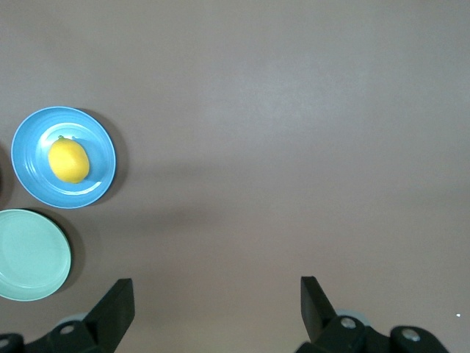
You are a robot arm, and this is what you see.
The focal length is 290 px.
1. After exchanging the two side halves of this picture, would the right half contain the blue plate at [41, 129]?
Yes.
2. Assuming x increases rightward, does the blue plate at [41, 129] have a smaller x-coordinate than the image's centre pixel?
Yes.
3. When sorting by increasing size, is it an error if the blue plate at [41, 129] comes later than the lemon at [67, 157]?
No.
4. If a slot were cut just big enough for the blue plate at [41, 129] to pass through lying flat, could the lemon at [67, 157] also pass through it?
Yes.
